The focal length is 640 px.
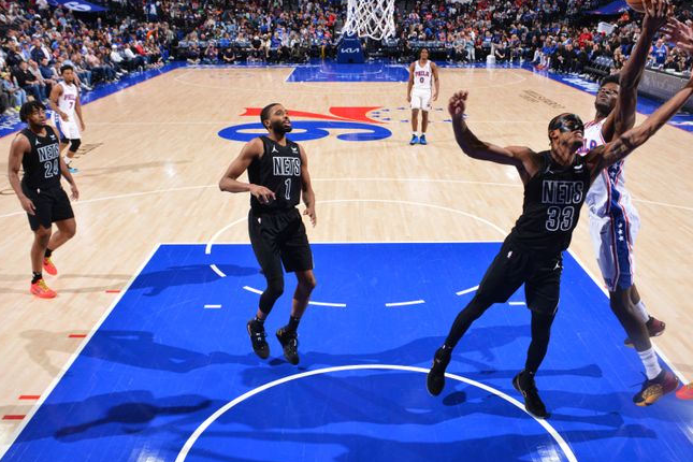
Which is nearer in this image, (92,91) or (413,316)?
(413,316)

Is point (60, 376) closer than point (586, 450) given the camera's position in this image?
No

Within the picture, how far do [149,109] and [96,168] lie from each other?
5.70m

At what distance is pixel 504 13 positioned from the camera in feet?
97.1

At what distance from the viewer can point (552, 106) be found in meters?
15.7

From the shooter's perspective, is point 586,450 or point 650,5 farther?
point 586,450

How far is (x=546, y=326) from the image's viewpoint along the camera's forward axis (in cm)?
374

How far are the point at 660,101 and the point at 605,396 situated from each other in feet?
47.7

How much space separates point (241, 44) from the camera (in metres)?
26.3

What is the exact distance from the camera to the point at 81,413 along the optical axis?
4071mm

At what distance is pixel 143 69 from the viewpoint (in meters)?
23.2

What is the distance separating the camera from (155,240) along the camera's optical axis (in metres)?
7.07

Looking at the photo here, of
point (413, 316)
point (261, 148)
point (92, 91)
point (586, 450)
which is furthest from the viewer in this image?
point (92, 91)

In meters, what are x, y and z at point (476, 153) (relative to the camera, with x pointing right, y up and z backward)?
(0.70, 0.42, -3.43)

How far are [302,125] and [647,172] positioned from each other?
6662mm

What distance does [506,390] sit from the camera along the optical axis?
167 inches

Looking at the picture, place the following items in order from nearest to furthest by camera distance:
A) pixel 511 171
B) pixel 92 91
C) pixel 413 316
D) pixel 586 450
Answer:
1. pixel 586 450
2. pixel 413 316
3. pixel 511 171
4. pixel 92 91

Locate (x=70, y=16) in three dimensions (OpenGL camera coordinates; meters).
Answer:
(-10.62, 8.25, -24.89)

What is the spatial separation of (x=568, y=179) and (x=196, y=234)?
4.75 meters

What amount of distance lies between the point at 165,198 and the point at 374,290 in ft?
13.0

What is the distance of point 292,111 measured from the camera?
1470cm

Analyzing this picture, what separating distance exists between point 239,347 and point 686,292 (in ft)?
13.0

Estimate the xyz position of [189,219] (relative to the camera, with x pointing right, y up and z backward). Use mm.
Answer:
(-1874, 135, -7703)
